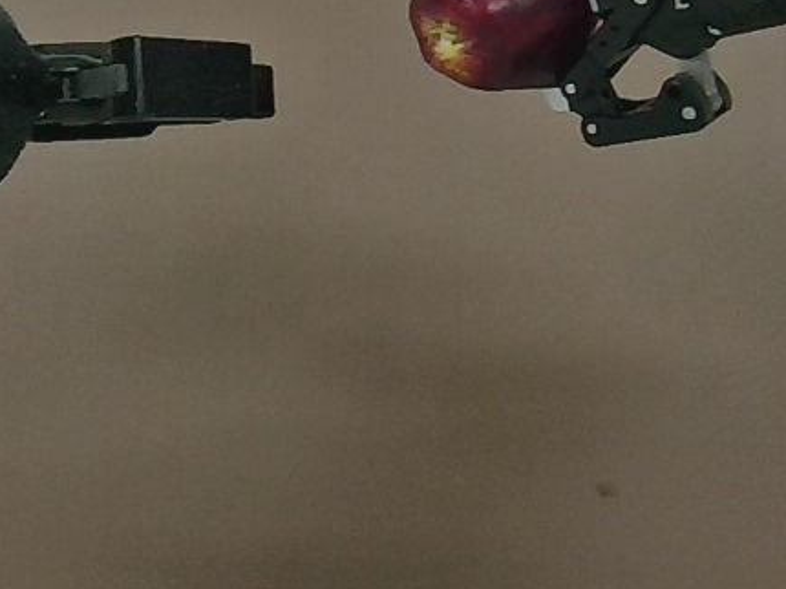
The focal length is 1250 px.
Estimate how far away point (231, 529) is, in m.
0.847
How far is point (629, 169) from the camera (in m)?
0.884
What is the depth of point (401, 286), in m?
0.867
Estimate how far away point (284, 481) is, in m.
0.850
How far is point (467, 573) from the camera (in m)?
0.846
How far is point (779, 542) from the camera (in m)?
0.850
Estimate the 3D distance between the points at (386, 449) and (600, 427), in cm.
14.7
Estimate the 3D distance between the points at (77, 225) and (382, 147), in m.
0.219
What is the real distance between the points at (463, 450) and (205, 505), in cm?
17.8
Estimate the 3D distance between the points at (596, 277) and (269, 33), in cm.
28.7
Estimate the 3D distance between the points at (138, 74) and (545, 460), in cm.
53.1
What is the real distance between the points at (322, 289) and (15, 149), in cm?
46.2
